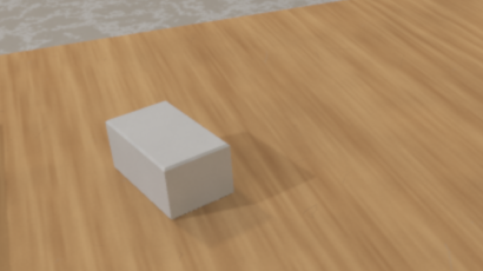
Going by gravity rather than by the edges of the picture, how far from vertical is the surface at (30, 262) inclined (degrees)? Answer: about 90°
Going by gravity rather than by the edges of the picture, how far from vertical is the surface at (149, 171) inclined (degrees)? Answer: about 0°
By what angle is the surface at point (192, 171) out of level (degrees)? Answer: about 90°
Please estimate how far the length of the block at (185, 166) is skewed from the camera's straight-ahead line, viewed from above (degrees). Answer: about 32°
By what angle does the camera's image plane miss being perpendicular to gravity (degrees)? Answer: about 61°
